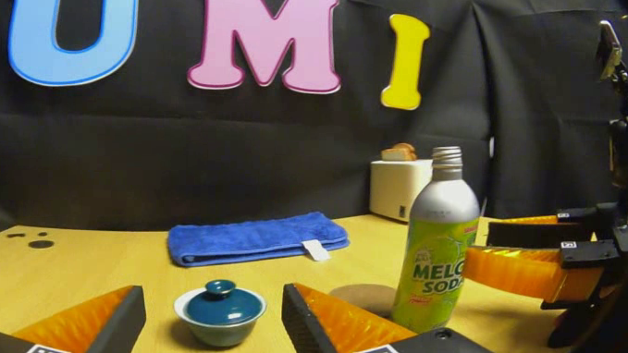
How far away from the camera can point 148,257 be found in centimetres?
43.0

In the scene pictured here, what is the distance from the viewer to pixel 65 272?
301mm

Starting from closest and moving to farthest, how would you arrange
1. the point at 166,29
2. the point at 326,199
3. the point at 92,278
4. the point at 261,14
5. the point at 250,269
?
the point at 92,278, the point at 250,269, the point at 166,29, the point at 261,14, the point at 326,199

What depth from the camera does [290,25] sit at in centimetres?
63.9

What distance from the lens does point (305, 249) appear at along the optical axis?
52.2cm

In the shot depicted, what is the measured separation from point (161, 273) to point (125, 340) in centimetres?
32.4

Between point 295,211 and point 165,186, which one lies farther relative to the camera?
point 295,211

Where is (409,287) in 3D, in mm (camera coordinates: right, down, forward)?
(91, 109, 239)

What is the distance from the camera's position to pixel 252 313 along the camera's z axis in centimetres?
22.2

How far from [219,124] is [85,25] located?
39.0cm

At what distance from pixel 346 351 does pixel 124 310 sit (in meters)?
0.10

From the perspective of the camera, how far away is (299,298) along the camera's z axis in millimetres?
139

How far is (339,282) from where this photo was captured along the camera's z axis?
40.0 cm

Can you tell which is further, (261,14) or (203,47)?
(261,14)

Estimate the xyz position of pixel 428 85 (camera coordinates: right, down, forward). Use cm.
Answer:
(38.3, -30.4, 85.8)

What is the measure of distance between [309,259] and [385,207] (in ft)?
1.22

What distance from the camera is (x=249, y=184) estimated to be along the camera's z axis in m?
0.66

